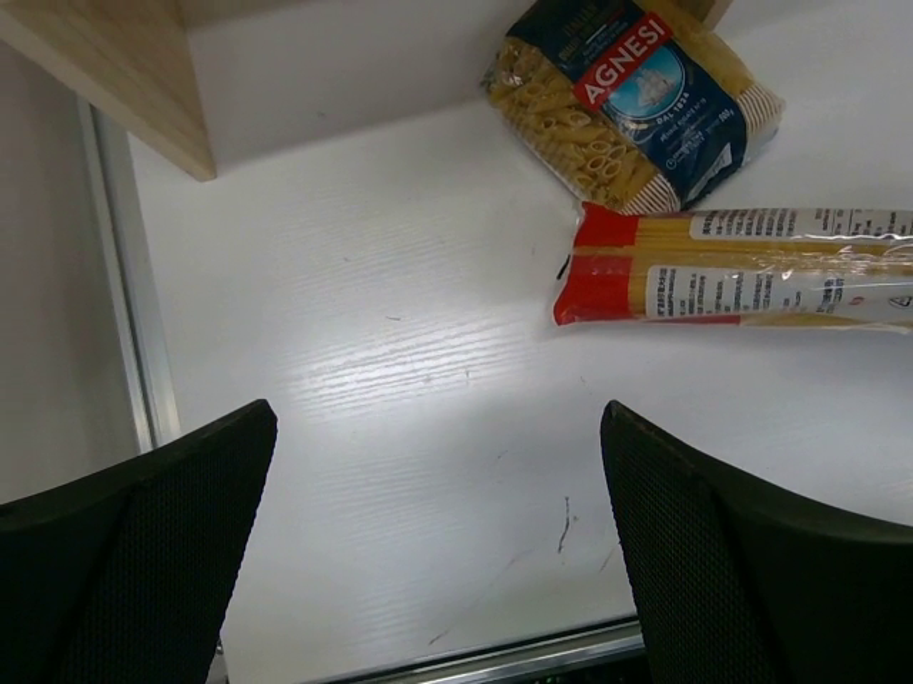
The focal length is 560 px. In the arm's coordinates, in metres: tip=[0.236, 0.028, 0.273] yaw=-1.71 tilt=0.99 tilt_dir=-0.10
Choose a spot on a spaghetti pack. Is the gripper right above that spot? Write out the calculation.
Spaghetti pack: pixel (749, 267)
Where the gripper would land: (467, 409)
Error right in the image ≈ 0.143 m
Error up in the image ≈ 0.072 m
Image right, in the arm's axes = (cos(yaw), sin(yaw)) = (cos(-1.71), sin(-1.71)) = (-0.139, -0.990)
Image up, in the arm's axes = (-sin(yaw), cos(yaw)) = (0.990, -0.139)
Move = error right × image right + error up × image up = 0.143 × (-0.139, -0.990) + 0.072 × (0.990, -0.139) = (0.051, -0.152) m
Goal = tip + move = (0.236, 0.028) + (0.051, -0.152) = (0.287, -0.124) m
Distance to move = √(0.051² + (-0.152)²) = 0.160 m
Lined up (within 0.02 m)? 0.160 ≥ 0.02, so no
